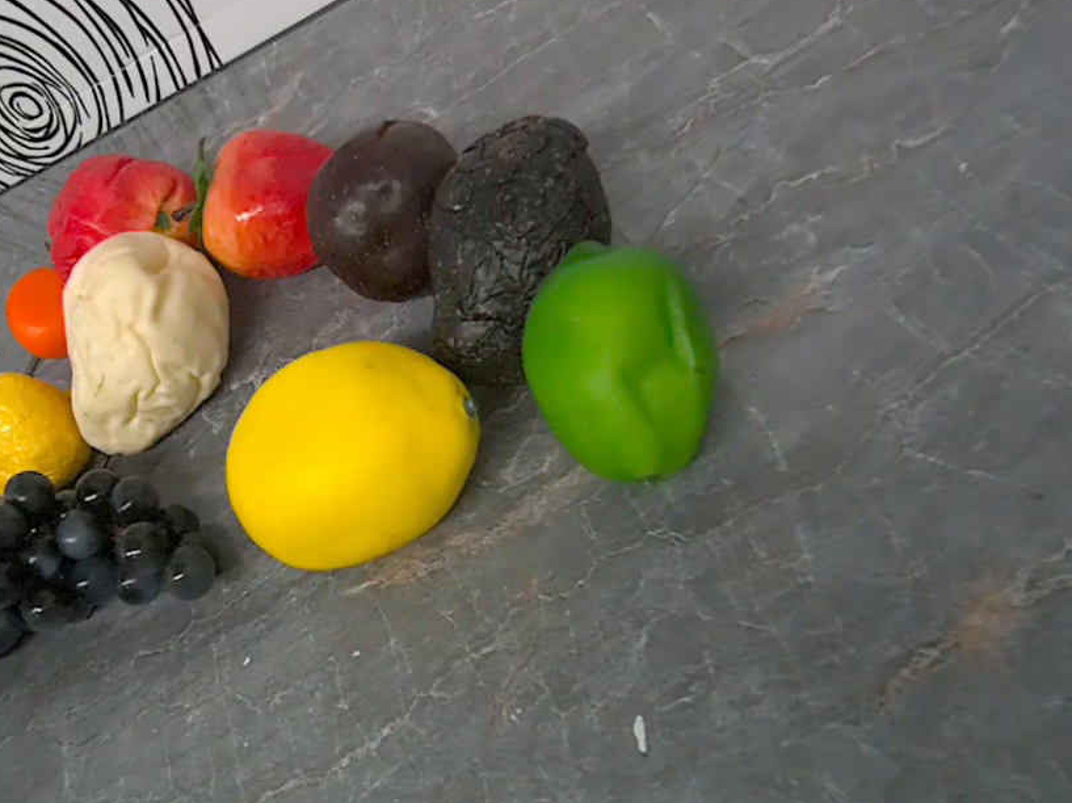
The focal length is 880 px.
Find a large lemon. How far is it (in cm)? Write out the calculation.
Pixel: (353, 448)
Opposite edges: (235, 509), (467, 393)
Size in pixels = √((467 - 235)² + (509 - 393)²) = 259 px
Physical size ≈ 8.0 cm
Distance from the camera = focal length × physical size / size in pixels = 880 × 8.0 / 259 = 27.2 cm
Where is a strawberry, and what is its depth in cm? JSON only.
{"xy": [257, 240], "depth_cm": 36.6}
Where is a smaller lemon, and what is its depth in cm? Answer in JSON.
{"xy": [12, 427], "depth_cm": 37.8}
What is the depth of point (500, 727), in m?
0.255
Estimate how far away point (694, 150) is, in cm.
31.1
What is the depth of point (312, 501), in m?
0.262
